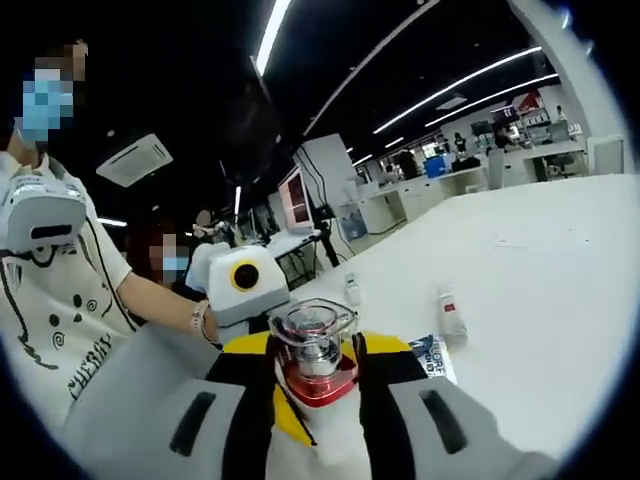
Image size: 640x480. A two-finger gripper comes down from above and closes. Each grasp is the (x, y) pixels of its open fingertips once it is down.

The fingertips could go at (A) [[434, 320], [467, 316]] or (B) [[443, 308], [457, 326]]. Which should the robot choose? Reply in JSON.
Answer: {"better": "A", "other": "too_narrow"}

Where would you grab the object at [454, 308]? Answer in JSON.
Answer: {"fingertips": [[433, 320], [466, 311]]}

